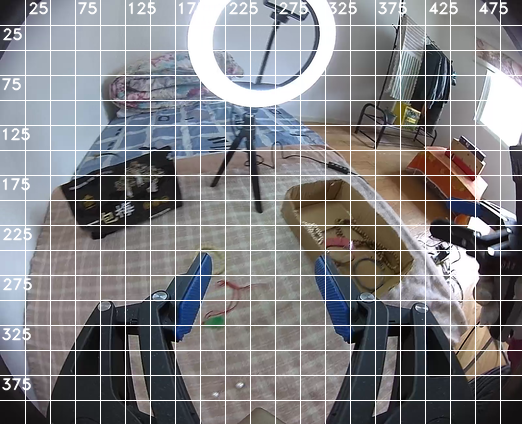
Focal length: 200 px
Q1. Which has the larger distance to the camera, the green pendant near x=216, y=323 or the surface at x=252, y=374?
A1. green pendant near x=216, y=323

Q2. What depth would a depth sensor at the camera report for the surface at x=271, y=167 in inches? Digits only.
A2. 22.0

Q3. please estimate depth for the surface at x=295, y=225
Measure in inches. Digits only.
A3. 14.6

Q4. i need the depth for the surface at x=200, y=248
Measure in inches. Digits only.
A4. 13.4

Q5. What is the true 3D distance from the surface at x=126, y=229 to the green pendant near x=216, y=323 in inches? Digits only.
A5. 10.3

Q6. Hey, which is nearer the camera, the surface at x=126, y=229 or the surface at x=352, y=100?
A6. surface at x=126, y=229

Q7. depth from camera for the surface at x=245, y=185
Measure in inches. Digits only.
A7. 19.3

